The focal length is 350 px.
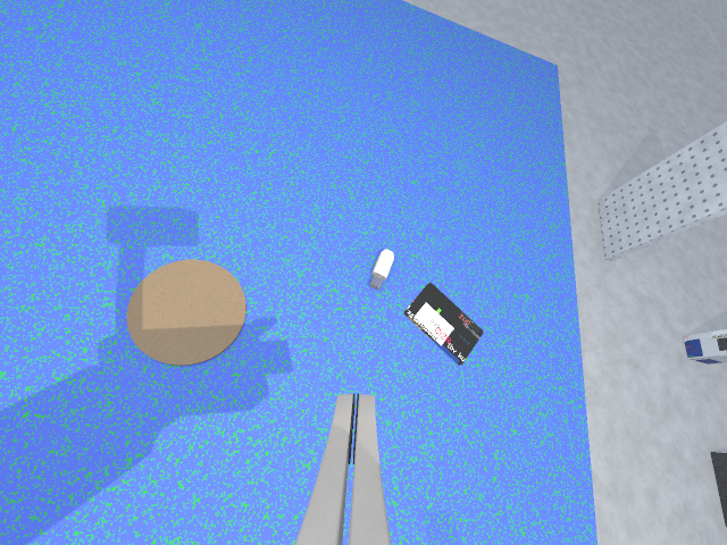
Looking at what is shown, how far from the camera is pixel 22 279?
0.303m

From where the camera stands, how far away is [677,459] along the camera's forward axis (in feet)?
4.215

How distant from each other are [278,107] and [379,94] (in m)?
0.149

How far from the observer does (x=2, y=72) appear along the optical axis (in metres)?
0.364

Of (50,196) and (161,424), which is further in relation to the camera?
(50,196)

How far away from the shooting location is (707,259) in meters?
1.736

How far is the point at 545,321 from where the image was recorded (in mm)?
433

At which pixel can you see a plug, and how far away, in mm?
(382, 268), 387 mm

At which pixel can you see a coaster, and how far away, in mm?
(186, 312), 325 mm

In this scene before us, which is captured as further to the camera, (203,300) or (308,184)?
(308,184)

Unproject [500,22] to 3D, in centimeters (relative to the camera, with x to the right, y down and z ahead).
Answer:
(78.8, -144.1, 199.6)

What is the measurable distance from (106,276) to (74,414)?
119 mm

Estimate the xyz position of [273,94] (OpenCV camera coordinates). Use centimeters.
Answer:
(-11.6, -22.9, 44.6)

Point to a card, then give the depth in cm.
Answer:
(444, 323), 39.5 cm

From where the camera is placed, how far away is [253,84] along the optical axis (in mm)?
444

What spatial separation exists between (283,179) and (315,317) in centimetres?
16.8

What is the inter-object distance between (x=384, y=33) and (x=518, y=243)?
0.388 meters

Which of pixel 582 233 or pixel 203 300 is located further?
pixel 582 233

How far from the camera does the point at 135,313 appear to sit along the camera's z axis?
1.029ft

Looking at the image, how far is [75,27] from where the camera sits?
40.5cm
